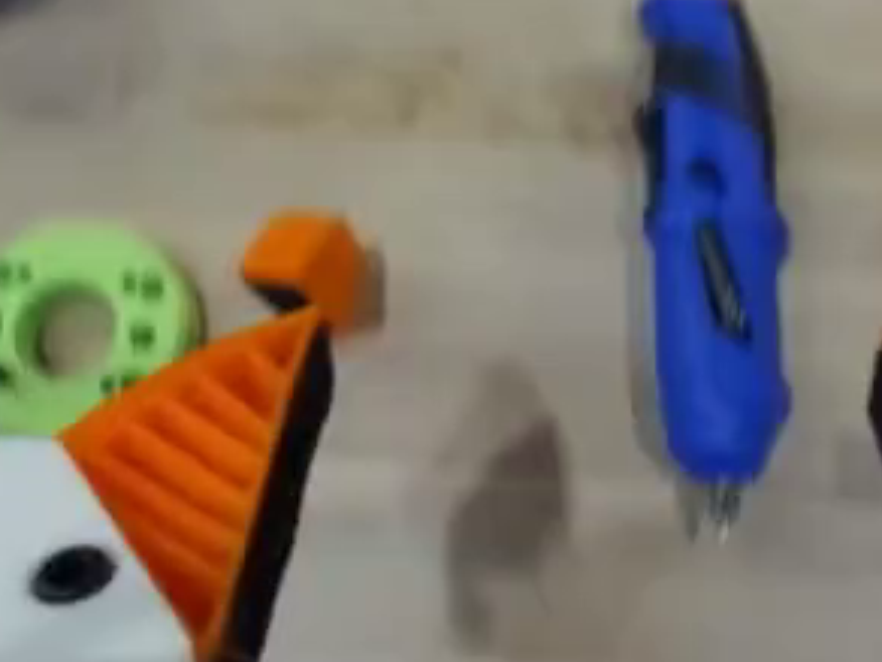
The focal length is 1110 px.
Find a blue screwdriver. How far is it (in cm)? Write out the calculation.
Position in the image: (717, 228)
Endpoints: (654, 262), (783, 253)
Apparent span = sqrt((783 - 654)^2 + (262 - 253)^2) = 129 px
Real span ≈ 4.9 cm
Depth = focal length * real span / apparent span = 1110 * 4.9 / 129 = 42.2 cm
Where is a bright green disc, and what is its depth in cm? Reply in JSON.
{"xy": [64, 261], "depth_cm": 41.8}
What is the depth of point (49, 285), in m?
0.416
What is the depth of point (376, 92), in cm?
46.4
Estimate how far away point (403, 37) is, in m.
0.472
